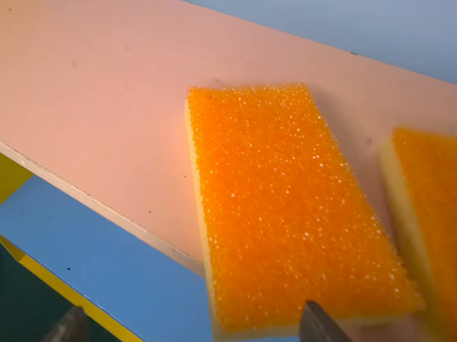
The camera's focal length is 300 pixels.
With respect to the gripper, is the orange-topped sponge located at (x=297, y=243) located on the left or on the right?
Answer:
right
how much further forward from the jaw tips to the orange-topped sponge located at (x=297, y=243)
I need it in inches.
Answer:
1.0 in
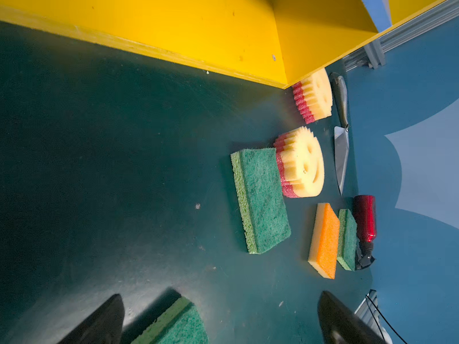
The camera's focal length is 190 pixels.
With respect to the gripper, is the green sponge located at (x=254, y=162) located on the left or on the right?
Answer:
right
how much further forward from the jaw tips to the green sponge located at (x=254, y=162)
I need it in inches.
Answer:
6.1 in
